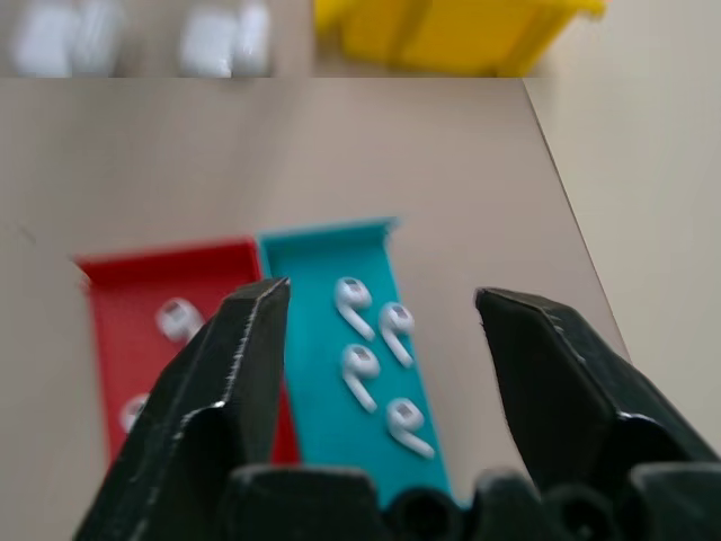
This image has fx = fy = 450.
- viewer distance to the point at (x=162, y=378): 6.4 centimeters.
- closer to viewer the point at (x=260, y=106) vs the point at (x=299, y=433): The point at (x=299, y=433).
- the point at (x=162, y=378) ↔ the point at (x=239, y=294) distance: 2.2 centimeters.
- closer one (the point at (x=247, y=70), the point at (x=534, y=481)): The point at (x=534, y=481).
